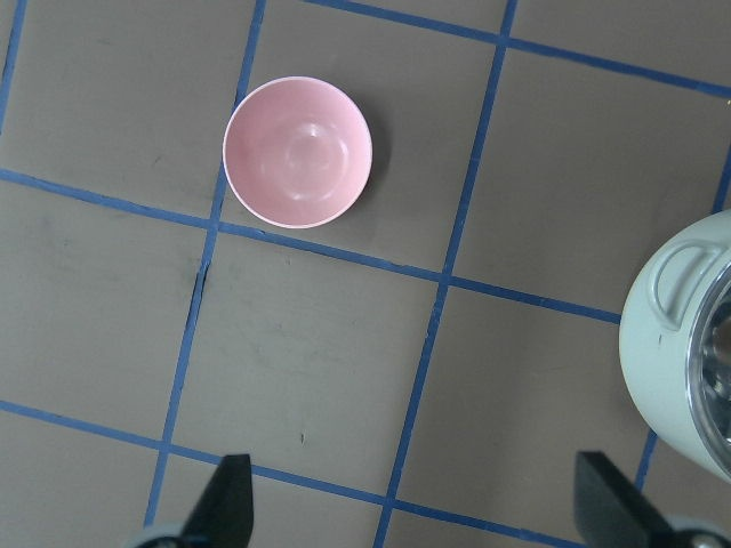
How far should the hand move laterally to line up with the lid?
1) right 10 in
2) left 10 in
1
What's the along-axis gap between the gripper tips and the lid?
1) 9 in
2) 5 in
1
how much do we shift the wrist sideways to center the fingers on the pink bowl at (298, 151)
1) left 3 in
2) right 3 in
1
how far forward along the gripper's axis is the pink bowl relative to the finger tips
1) 21 in
2) 15 in
3) 11 in
2
What vertical jog, in the end effector's frame, puts the fingertips in line with the pink bowl?
1) up 6 in
2) down 6 in
1
